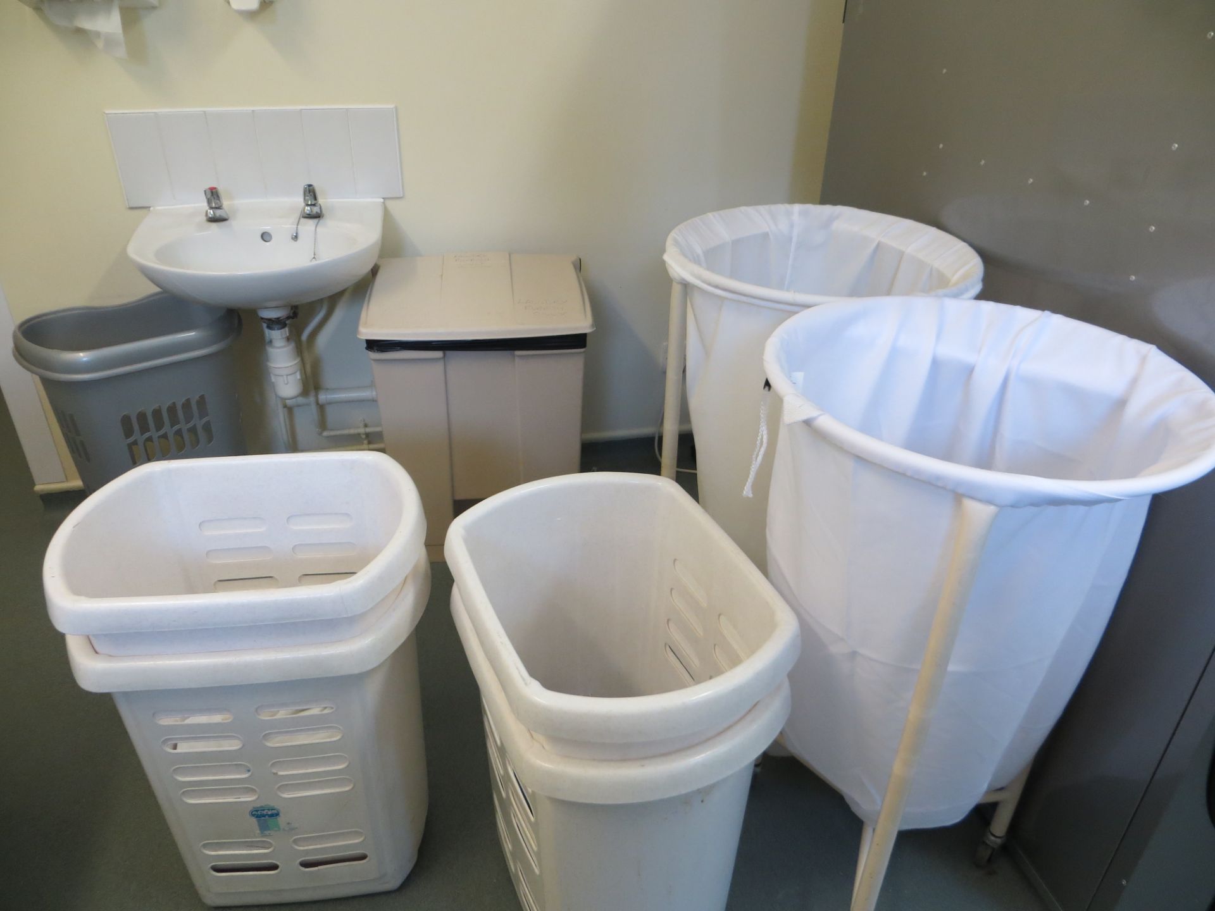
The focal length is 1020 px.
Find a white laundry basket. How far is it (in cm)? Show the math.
Location: (236, 554)
Endpoints: (43, 579), (422, 525)
Size in the image = √((422 - 43)² + (579 - 525)²) = 383 px
Physical size ≈ 49.1 cm
Distance from the camera = focal length × physical size / size in the image = 1020 × 49.1 / 383 = 130.8 cm
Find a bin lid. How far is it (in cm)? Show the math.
Location: (475, 299)
Endpoints: (364, 303), (585, 294)
Size in the image = √((585 - 364)² + (303 - 294)²) = 221 px
Physical size ≈ 39.5 cm
Distance from the camera = focal length × physical size / size in the image = 1020 × 39.5 / 221 = 182.3 cm
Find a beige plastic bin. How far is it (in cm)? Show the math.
Location: (478, 372)
Endpoints: (441, 557), (485, 253)
Size in the image = √((485 - 441)² + (557 - 253)²) = 307 px
Physical size ≈ 55.1 cm
Distance from the camera = focal length × physical size / size in the image = 1020 × 55.1 / 307 = 183.1 cm
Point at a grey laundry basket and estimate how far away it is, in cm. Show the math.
Location: (137, 380)
Endpoints: (17, 361), (236, 397)
Size in the image = √((236 - 17)² + (397 - 361)²) = 222 px
Physical size ≈ 38.8 cm
Distance from the camera = focal length × physical size / size in the image = 1020 × 38.8 / 222 = 178.3 cm
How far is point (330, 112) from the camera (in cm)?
184.3
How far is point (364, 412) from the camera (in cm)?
212.8
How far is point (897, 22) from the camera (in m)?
1.63
